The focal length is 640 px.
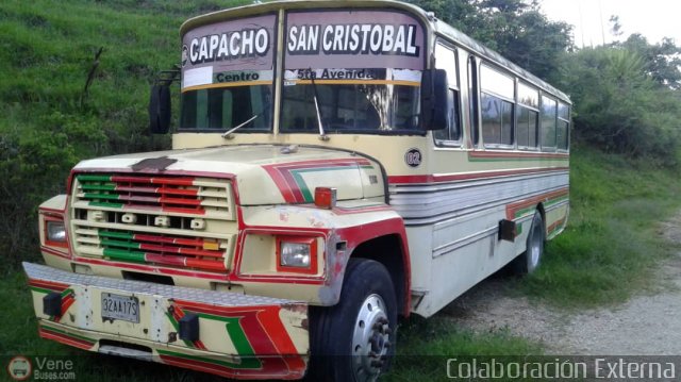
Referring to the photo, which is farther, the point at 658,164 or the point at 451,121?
the point at 658,164

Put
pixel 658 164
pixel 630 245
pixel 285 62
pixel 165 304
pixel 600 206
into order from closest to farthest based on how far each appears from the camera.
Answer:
pixel 165 304, pixel 285 62, pixel 630 245, pixel 600 206, pixel 658 164

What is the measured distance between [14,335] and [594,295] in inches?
243

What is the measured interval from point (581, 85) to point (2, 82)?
21.2 metres

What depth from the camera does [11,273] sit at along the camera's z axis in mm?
6059

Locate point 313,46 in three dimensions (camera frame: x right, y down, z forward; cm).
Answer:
(-20, -109, 482)

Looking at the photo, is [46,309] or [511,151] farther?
[511,151]

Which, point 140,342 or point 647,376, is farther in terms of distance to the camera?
point 647,376

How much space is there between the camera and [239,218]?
3.52 metres

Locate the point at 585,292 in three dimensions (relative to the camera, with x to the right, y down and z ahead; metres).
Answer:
(2.95, 1.22, 7.75)

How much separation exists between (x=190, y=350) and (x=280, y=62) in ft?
7.73

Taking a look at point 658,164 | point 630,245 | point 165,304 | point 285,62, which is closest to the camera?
point 165,304

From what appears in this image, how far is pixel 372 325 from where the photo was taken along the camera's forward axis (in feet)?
13.1

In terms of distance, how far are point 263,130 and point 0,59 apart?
7098 millimetres

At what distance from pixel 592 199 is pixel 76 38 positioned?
586 inches

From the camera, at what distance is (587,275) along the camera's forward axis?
8.41m

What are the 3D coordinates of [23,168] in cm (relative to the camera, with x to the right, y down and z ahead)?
(-308, -22, 626)

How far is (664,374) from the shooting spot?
16.8ft

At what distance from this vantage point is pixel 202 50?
17.5 ft

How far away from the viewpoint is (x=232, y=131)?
500cm

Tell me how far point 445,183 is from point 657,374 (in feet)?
7.43

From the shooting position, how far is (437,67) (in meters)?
5.08

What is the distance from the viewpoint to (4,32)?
10.7 m
